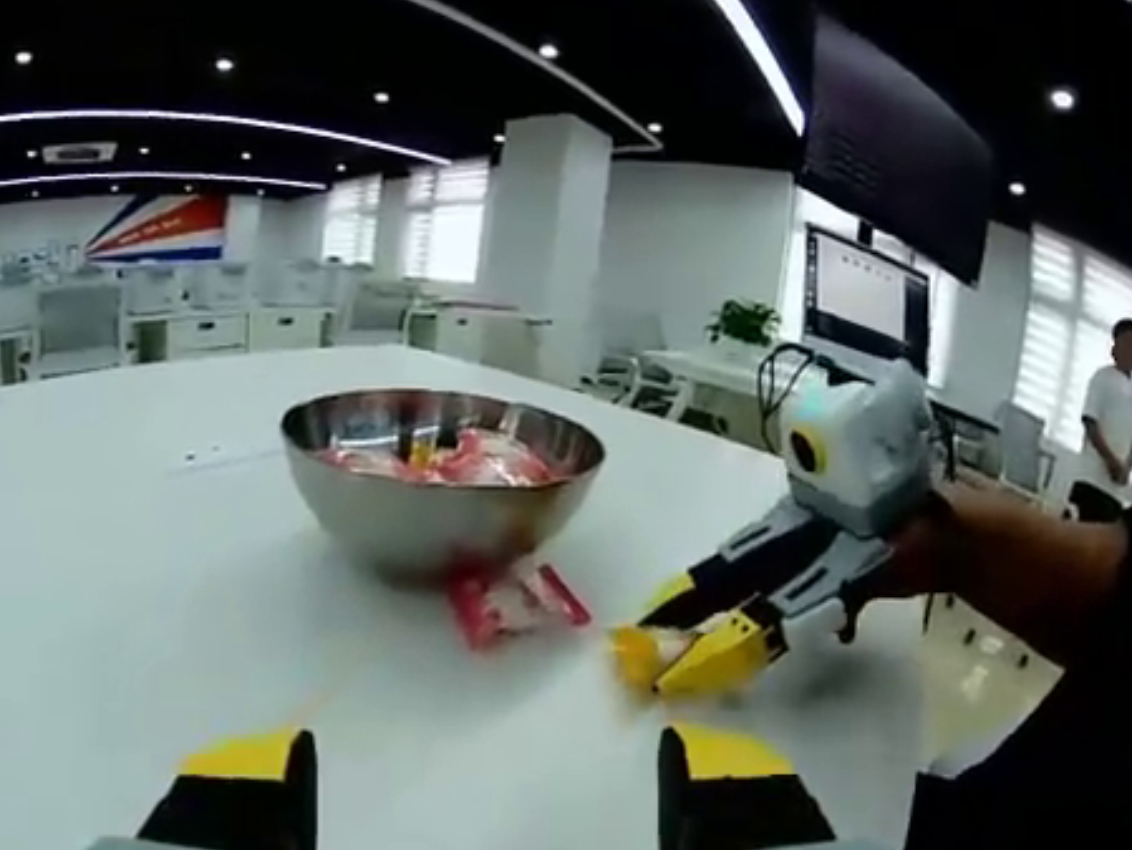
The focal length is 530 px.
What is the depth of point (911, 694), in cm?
23.8
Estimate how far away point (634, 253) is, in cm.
481.2
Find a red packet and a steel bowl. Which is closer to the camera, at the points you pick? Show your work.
Red packet: pixel (525, 599), depth ≈ 28.4 cm
Steel bowl: pixel (412, 533), depth ≈ 25.7 cm
Depths: 25.7 < 28.4
Closer to the camera: steel bowl
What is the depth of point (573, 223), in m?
4.055
